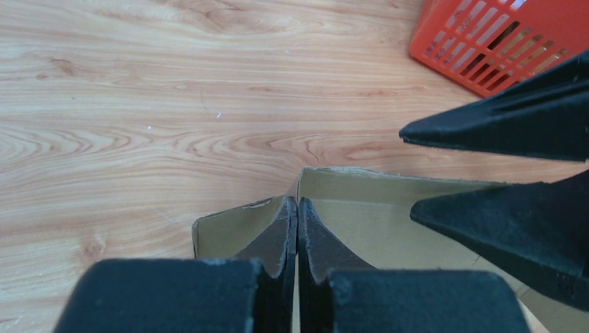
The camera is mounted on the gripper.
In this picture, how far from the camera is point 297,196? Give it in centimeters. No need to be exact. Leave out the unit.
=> 15
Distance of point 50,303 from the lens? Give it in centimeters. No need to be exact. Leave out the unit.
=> 20
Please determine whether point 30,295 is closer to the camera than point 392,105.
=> yes
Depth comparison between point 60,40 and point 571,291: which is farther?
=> point 60,40
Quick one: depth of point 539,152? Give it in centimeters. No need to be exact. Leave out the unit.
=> 11
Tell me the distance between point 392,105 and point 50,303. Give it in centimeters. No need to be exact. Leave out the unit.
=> 37
